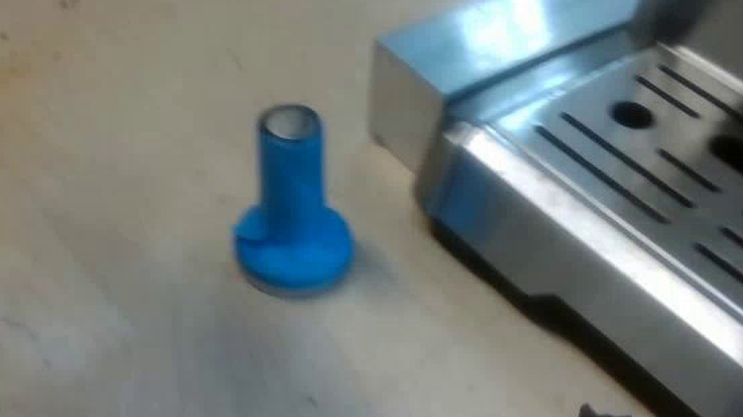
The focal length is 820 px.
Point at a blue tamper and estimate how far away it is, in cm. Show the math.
Location: (295, 211)
Edges: (260, 118), (306, 290)
Apparent size = sqrt((306 - 260)^2 + (290 - 118)^2) = 178 px
Real size: about 7.1 cm
Distance = focal length * real size / apparent size = 820 * 7.1 / 178 = 32.7 cm
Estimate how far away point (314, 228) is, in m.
0.33
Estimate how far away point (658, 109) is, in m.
0.35
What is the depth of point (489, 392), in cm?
31.7
